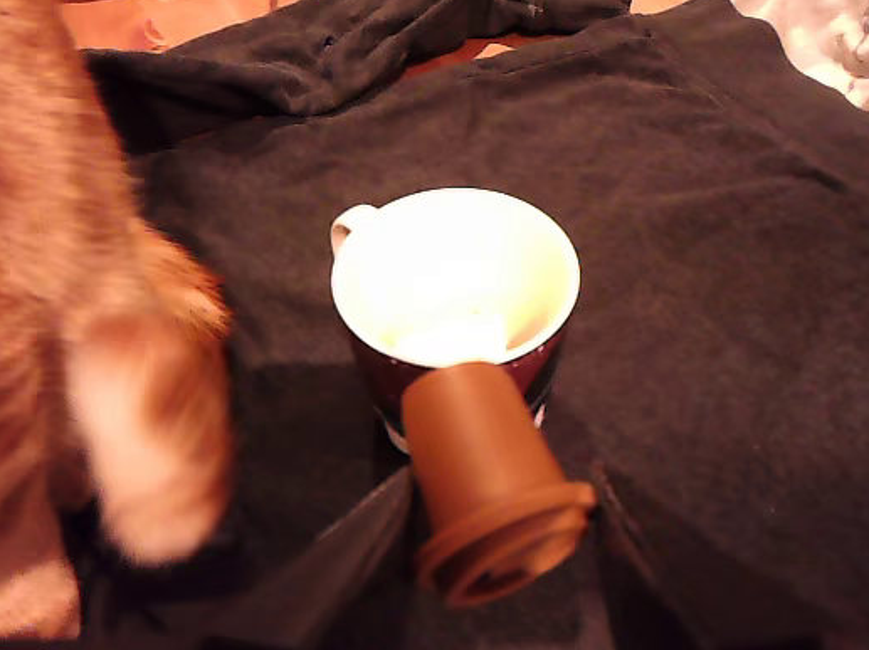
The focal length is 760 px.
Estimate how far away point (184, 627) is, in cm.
25.2
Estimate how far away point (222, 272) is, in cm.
35.1
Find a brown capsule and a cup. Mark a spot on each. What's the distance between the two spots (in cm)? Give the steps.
Brown capsule: pixel (491, 491), depth ~ 11.2 cm
Cup: pixel (452, 284), depth ~ 29.3 cm
Gap in the image plane ~ 4.1 cm
Depth gap = 29.3 - 11.2 = 18.1 cm
Straight-line distance = sqrt(gap in the image plane**2 + depth gap**2) = sqrt(4.1**2 + 18.1**2) = 18.6 cm
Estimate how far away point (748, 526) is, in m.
0.275
